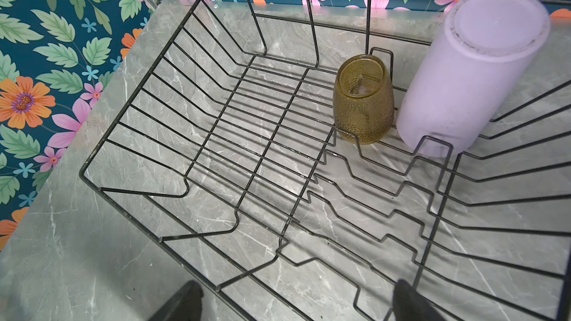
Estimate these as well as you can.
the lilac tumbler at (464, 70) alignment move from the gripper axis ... Right: 122 mm, then up: 68 mm.
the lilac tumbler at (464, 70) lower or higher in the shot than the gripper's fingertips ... Higher.
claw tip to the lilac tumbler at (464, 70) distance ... 177 mm.
